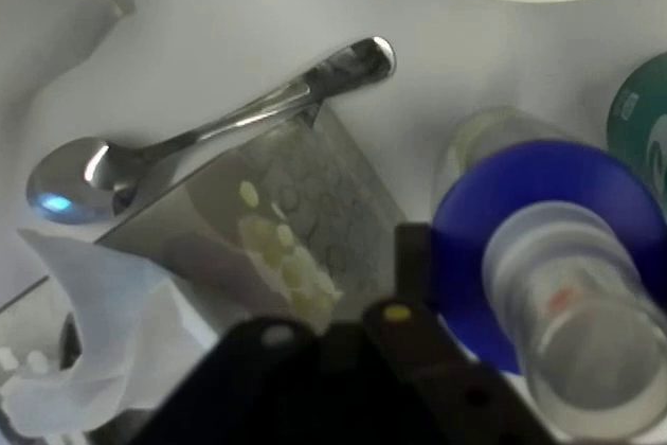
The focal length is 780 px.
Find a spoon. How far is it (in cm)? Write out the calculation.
Pixel: (88, 174)
Opposite edges: (28, 201), (388, 75)
Size in pixels = √((388 − 28)² + (201 − 75)²) = 381 px
Physical size ≈ 17.4 cm
Depth = focal length × physical size / size in pixels = 780 × 17.4 / 381 = 35.6 cm
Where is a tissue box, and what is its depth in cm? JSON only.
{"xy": [267, 229], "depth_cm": 21.5}
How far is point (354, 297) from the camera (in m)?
0.231
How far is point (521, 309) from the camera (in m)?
0.130
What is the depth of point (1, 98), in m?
0.334
